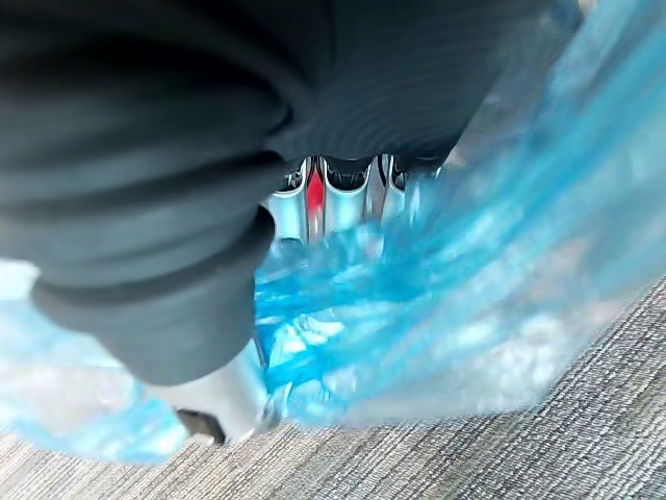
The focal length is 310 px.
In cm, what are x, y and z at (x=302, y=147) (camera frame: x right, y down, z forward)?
(-0.6, -3.0, 8.2)

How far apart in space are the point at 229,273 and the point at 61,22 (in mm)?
49

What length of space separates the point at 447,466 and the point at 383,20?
327 mm

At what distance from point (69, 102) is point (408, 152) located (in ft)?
0.283

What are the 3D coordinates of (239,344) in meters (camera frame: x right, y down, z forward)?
(-0.028, 0.027, 0.103)

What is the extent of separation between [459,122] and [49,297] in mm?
110

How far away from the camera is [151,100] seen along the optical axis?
4.4 cm

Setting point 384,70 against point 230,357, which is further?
point 230,357

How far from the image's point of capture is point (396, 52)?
0.064 meters

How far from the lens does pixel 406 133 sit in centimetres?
8.9

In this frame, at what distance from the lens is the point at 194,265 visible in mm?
67

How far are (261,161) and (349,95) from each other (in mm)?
27

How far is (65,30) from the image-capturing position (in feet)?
0.118

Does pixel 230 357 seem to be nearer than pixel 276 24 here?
No

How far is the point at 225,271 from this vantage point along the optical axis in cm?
7.2

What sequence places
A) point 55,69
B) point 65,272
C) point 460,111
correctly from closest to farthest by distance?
1. point 55,69
2. point 65,272
3. point 460,111

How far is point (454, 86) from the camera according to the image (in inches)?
3.05

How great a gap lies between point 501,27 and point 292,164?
0.059m

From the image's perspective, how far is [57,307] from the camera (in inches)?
2.58

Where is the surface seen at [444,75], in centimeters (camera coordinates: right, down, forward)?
(2.8, -4.4, 7.3)

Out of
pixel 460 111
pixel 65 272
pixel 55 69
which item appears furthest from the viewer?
pixel 460 111

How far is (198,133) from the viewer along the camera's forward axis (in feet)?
0.164
